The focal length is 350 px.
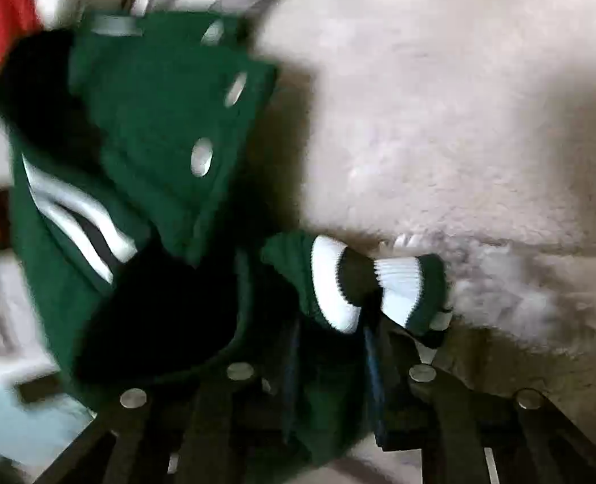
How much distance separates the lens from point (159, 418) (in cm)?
6.8

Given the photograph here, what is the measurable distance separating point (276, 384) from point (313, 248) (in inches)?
1.70

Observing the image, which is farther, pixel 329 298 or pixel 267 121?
pixel 267 121

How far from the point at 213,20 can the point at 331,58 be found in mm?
63

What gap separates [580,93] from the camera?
0.206 feet

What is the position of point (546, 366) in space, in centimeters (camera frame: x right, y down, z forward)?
(7.2, 3.9, 8.2)

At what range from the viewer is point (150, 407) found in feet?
0.220

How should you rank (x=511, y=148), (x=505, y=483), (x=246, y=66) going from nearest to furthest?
(x=505, y=483), (x=511, y=148), (x=246, y=66)

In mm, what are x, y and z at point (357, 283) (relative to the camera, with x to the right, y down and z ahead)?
(16, 11, 96)

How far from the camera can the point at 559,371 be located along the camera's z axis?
79 millimetres

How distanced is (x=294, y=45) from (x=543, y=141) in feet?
0.329

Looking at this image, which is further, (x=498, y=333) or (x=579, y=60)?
(x=498, y=333)

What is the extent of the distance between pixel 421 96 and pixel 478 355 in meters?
0.083

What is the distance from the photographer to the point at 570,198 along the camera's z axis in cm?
7.2

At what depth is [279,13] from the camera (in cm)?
12.9

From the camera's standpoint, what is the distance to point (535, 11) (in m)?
0.064

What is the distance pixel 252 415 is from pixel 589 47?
0.119 m

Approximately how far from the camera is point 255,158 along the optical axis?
153 millimetres

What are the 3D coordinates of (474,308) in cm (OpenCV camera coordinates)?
(5.1, 2.0, 9.5)

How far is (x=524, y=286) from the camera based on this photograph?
0.274 ft

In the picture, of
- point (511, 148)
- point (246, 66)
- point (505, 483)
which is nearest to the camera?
point (505, 483)

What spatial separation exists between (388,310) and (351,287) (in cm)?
1.2
